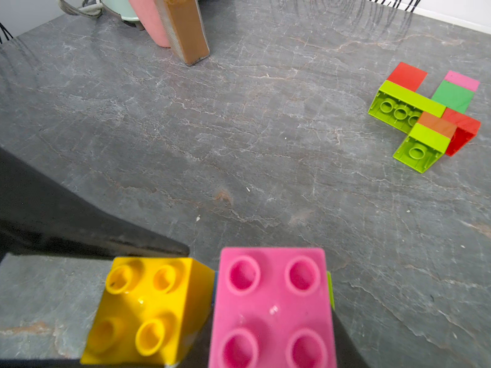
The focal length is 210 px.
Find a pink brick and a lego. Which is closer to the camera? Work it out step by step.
Pink brick: pixel (453, 77), depth ≈ 22.5 cm
Lego: pixel (273, 329), depth ≈ 5.2 cm
Depths: 5.2 < 22.5
Closer to the camera: lego
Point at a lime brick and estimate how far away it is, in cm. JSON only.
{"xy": [398, 105], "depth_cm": 22.4}
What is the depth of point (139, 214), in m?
0.194
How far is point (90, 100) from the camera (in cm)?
26.9
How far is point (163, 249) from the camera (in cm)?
8.1
